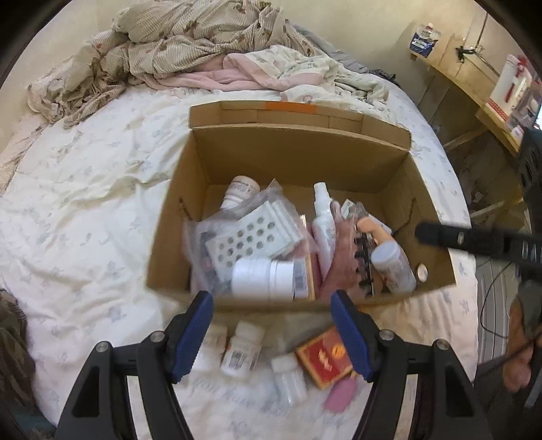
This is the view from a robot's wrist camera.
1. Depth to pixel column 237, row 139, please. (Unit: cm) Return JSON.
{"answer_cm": 22.2}
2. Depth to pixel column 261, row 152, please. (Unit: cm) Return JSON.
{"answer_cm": 24.0}
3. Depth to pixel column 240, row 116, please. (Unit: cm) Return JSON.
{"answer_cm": 34.7}
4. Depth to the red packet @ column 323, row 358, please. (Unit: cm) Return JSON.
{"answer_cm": 17.9}
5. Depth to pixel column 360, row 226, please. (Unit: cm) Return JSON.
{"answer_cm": 21.5}
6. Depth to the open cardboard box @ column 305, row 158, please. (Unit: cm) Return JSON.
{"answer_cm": 24.9}
